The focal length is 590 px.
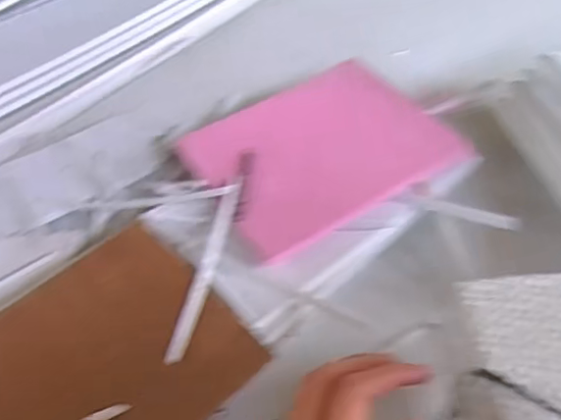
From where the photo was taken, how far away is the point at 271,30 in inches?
37.68

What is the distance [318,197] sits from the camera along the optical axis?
0.659 meters

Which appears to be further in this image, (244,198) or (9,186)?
(9,186)

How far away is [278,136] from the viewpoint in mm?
696

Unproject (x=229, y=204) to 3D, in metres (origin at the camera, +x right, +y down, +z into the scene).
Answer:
(-0.056, -0.006, 0.640)

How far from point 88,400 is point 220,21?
0.661 metres

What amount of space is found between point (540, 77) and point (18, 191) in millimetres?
632

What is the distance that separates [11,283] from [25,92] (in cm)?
40.2

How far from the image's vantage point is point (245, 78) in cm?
89.0

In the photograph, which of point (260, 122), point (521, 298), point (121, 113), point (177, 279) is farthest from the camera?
point (121, 113)

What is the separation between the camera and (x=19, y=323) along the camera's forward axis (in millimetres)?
568

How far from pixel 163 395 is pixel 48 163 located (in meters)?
0.346

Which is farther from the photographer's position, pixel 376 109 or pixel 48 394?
pixel 376 109

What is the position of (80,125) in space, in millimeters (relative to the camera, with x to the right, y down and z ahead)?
(-268, -114, 794)

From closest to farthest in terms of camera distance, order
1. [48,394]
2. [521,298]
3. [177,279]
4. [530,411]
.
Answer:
[530,411] < [521,298] < [48,394] < [177,279]

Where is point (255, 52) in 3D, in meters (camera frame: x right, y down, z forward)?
(-0.039, -0.247, 0.926)

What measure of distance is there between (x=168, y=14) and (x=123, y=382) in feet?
2.156

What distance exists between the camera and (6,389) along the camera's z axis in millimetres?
545

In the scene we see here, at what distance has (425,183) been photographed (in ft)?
2.186

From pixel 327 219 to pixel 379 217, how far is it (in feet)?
0.189

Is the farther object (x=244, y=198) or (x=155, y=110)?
(x=155, y=110)

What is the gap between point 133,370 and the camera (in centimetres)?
57.8

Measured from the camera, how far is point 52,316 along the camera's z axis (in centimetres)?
57.6
